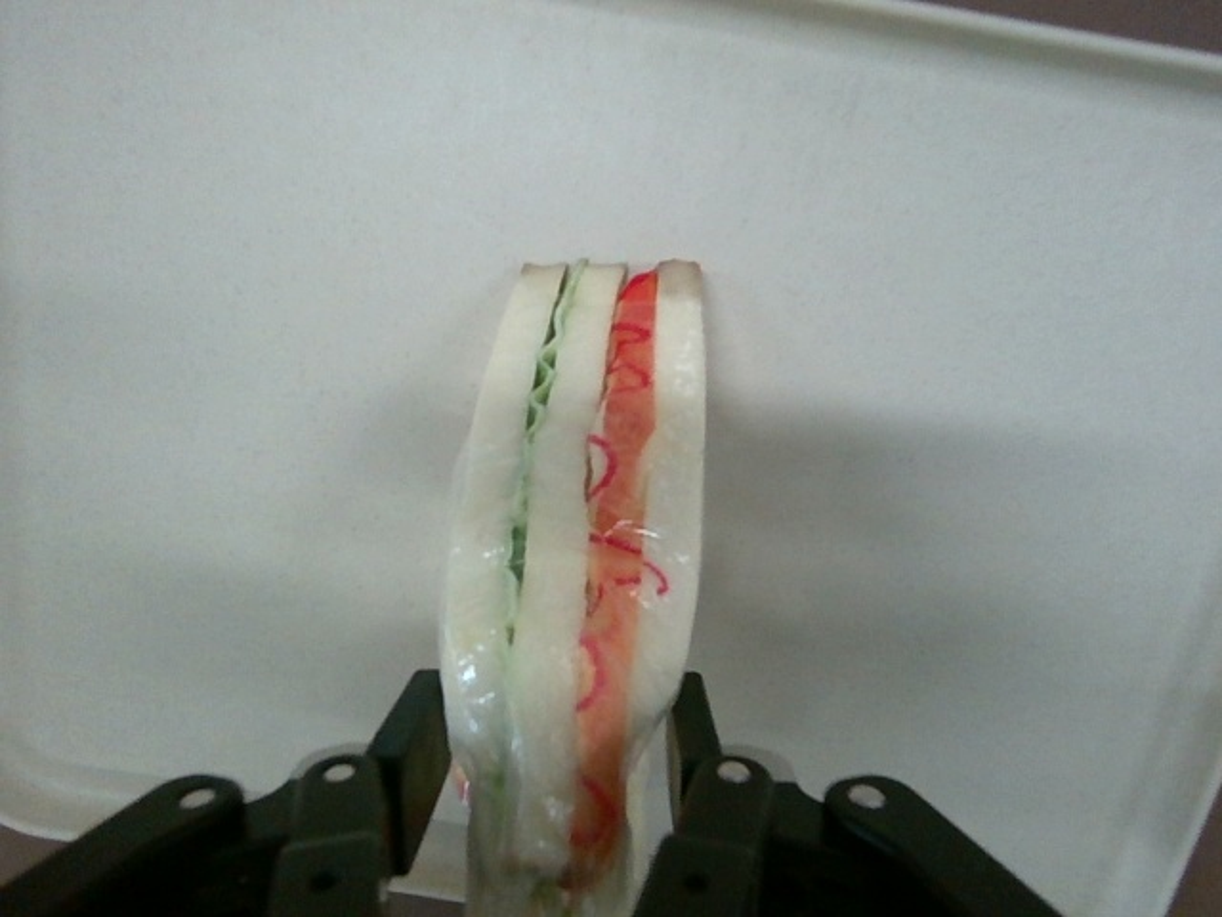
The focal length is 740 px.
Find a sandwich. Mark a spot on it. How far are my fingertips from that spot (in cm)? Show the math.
Where the fingertips would meet: at (561, 705), depth ≈ 16.3 cm
Sandwich: at (583, 554), depth ≈ 13.7 cm
Ahead = object depth - fingertip depth = 13.7 - 16.3 = -2.6 cm
Right of the fingertips ≈ 0.6 cm
Down from the fingertips ≈ -3.6 cm
Distance = √(ahead² + right² + down²) = √((-2.6)² + 0.6² + (-3.6)²) = 4.5 cm
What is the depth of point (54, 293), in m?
0.198
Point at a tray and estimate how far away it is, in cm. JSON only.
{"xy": [230, 383], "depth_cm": 20.3}
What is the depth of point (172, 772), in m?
0.234
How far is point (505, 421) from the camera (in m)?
0.150
